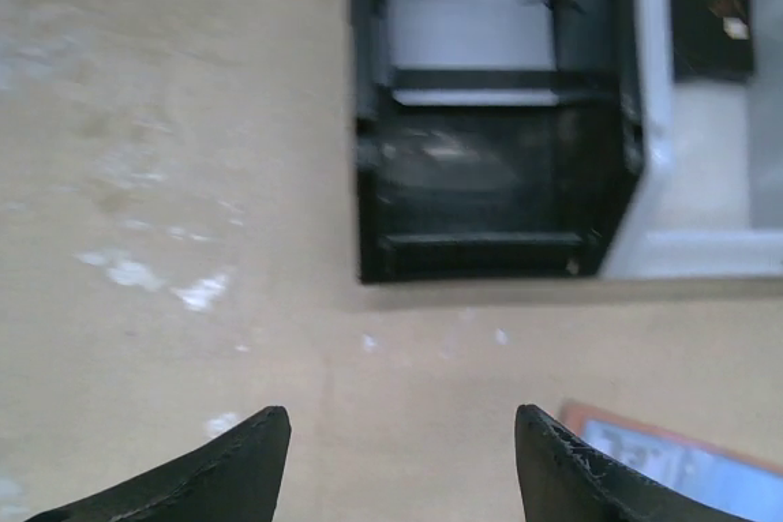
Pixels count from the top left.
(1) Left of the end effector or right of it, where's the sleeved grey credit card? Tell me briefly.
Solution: With the gripper as reference, the sleeved grey credit card sits to the right.
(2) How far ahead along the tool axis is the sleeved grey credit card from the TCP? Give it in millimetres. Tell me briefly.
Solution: The approach-axis offset between the TCP and the sleeved grey credit card is 56 millimetres.
